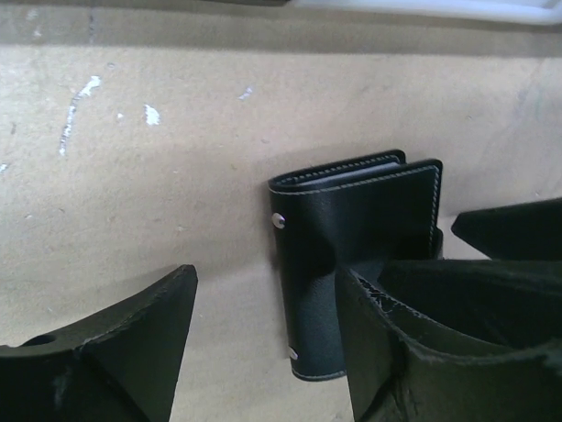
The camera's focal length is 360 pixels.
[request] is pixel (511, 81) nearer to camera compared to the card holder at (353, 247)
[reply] nope
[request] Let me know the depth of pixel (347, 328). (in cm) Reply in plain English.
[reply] Looking through the camera, pixel (347, 328) is about 11.8 cm away.
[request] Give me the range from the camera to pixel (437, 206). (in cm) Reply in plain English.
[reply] Measured from the camera, pixel (437, 206) is 16.7 cm away.
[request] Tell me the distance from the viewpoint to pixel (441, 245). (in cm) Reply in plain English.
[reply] The camera is separated from pixel (441, 245) by 17.8 cm.
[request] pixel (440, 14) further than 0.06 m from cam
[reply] yep
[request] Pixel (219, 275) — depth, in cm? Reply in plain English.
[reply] Pixel (219, 275) appears at a camera distance of 16.3 cm.
